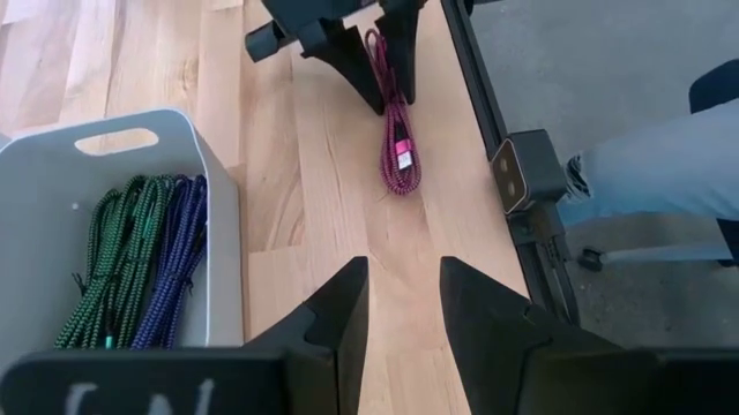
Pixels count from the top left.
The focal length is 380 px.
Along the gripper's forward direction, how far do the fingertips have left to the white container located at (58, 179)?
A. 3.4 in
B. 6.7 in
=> B
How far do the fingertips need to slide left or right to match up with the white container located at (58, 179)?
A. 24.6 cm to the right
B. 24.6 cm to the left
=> B
